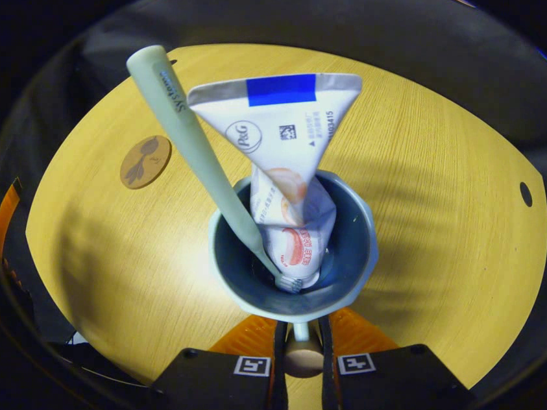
Can you tell me which is farther away, the spot at pixel (x=172, y=264) or the spot at pixel (x=234, y=284)?
Answer: the spot at pixel (x=172, y=264)
Can you tell me which is farther away, the spot at pixel (x=446, y=338) or the spot at pixel (x=456, y=140)?
Answer: the spot at pixel (x=456, y=140)
Can you tell me which is farther away, the spot at pixel (x=283, y=171) or the spot at pixel (x=334, y=181)?
Answer: the spot at pixel (x=334, y=181)
How far from the camera would you say the spot at pixel (x=414, y=100) is, in meters? Round it.
Answer: roughly 0.23 m
For the log: distance between the spot at pixel (x=172, y=264) and the spot at pixel (x=283, y=171), in meters? Round it.
Answer: roughly 0.18 m
